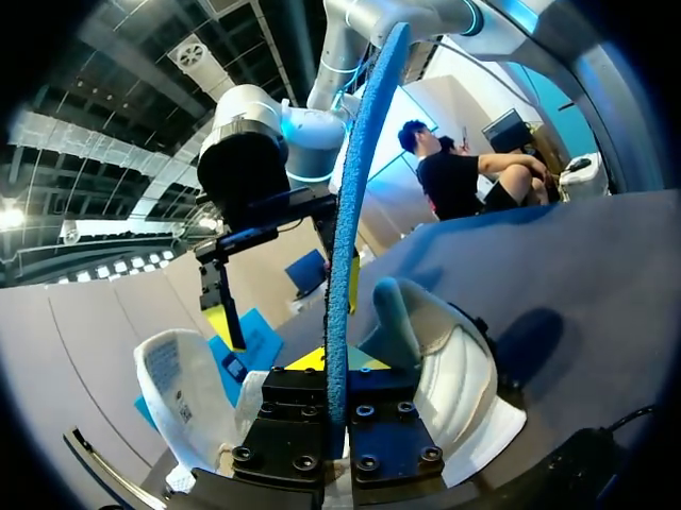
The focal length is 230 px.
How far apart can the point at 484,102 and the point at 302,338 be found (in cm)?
303.1

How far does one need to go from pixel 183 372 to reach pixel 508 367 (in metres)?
0.217

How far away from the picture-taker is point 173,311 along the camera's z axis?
178.2cm

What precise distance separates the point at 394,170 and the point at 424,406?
2073 millimetres

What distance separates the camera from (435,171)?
3.482 feet

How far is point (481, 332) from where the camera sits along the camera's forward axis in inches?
7.07

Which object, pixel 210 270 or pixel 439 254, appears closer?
pixel 210 270

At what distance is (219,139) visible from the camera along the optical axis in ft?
0.395

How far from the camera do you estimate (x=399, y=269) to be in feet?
1.868

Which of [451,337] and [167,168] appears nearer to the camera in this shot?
[451,337]

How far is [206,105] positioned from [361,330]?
5316 mm

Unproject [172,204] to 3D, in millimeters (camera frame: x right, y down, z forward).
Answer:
(-4757, -1600, 5043)

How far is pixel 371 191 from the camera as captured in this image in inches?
77.37

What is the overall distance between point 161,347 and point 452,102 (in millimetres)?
2892

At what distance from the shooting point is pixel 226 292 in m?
0.160

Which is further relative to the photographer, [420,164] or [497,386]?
[420,164]

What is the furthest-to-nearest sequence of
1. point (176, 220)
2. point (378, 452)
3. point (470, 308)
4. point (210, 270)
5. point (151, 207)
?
point (176, 220) > point (151, 207) > point (470, 308) > point (210, 270) > point (378, 452)

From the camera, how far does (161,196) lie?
4322 mm

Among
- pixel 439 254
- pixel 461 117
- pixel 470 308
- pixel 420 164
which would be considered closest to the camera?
pixel 470 308

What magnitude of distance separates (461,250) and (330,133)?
0.318 m

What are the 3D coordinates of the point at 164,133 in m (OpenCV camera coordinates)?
(-3.657, -2.667, 3.078)

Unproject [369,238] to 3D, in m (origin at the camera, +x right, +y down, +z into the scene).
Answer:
(0.307, -0.214, 2.209)

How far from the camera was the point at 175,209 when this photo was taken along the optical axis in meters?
5.304
